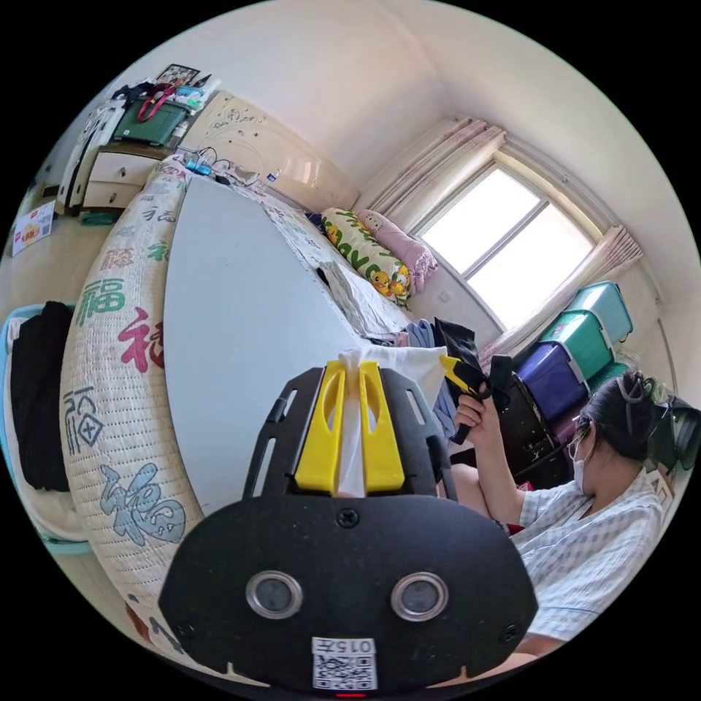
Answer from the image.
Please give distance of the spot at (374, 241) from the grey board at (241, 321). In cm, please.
Approximately 146.4cm.

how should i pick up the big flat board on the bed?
with both hands, by opposite edges

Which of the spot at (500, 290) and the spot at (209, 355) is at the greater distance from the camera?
The spot at (500, 290).

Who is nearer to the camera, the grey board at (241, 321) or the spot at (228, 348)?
The spot at (228, 348).

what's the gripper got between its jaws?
it's holding a piece of white fabric.

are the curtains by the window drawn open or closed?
they're open, pulled to the sides of the window.

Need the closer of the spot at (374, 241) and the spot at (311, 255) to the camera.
The spot at (311, 255).

